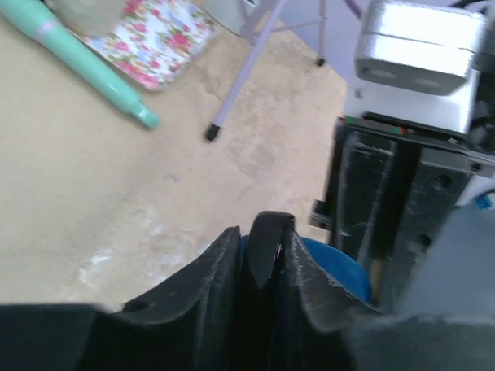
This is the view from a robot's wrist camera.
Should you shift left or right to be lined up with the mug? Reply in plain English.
Looks like left.
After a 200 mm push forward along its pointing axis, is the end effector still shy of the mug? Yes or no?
Yes.
